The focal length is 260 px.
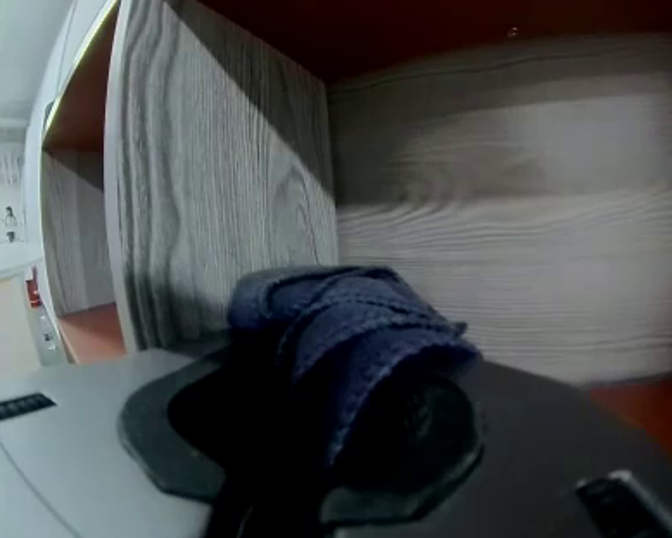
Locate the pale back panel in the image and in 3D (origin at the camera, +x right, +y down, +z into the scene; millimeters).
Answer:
[539, 217], at (113, -23, 125)

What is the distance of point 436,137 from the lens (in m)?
0.14

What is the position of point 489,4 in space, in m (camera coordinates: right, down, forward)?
(0.074, -0.111, 0.071)

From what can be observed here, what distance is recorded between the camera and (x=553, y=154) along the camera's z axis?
11.2 cm

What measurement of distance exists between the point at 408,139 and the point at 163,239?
143mm

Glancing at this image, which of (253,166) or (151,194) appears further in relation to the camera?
(253,166)

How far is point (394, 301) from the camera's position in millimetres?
105

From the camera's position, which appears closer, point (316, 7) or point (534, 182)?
point (316, 7)

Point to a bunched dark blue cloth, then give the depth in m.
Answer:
(349, 320), 0.093 m

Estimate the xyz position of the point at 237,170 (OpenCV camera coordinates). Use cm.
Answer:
(-4.0, -3.8, 9.5)

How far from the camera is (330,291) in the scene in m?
0.10

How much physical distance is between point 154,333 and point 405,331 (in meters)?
0.08

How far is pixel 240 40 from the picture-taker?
3.22 inches

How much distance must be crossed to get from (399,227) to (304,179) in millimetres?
68

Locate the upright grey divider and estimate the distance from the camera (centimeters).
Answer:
(220, 182), 8.8 centimeters

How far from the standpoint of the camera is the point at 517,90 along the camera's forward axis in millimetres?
109

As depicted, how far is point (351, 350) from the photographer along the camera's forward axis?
0.09 meters

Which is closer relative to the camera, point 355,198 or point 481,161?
point 481,161

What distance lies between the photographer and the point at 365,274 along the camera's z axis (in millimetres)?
115

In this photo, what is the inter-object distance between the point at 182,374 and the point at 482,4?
18.3 cm
